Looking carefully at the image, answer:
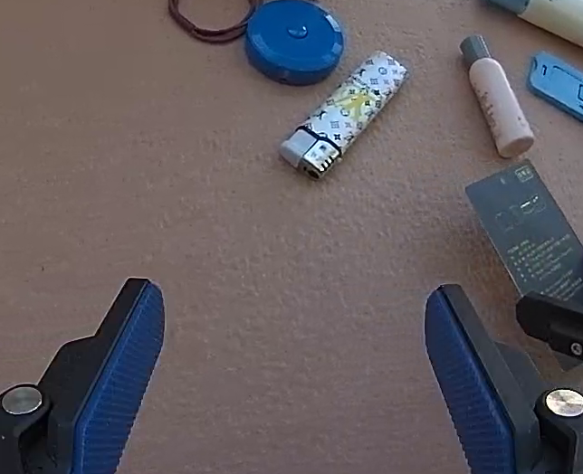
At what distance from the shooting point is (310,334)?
0.218 m

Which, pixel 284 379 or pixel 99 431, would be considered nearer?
pixel 99 431

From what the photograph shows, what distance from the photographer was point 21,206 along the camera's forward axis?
213 millimetres

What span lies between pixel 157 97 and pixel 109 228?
6.8 centimetres

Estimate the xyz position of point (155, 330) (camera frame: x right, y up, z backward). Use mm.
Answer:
(-29, -20, -115)

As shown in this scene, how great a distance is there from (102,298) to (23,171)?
0.220 ft

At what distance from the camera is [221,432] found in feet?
0.646

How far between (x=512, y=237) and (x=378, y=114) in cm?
9.0

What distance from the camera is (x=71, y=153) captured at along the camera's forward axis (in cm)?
22.7

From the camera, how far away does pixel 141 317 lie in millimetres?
107

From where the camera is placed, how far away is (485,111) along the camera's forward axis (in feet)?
0.891

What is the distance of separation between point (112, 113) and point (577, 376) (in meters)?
0.245

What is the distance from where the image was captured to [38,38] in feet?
0.804

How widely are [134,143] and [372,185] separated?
108 millimetres

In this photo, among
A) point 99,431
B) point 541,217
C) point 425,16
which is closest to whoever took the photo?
point 99,431

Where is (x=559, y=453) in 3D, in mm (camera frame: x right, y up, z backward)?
(39, -34, -73)

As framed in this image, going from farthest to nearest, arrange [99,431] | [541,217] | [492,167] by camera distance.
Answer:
[492,167] → [541,217] → [99,431]

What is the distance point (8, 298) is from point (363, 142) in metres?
0.171

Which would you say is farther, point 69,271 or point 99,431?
point 69,271

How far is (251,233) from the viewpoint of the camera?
0.230 meters

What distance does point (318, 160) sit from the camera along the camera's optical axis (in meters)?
0.238

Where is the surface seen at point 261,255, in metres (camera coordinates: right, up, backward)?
(-0.012, -0.008, -0.227)

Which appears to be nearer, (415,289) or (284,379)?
(284,379)
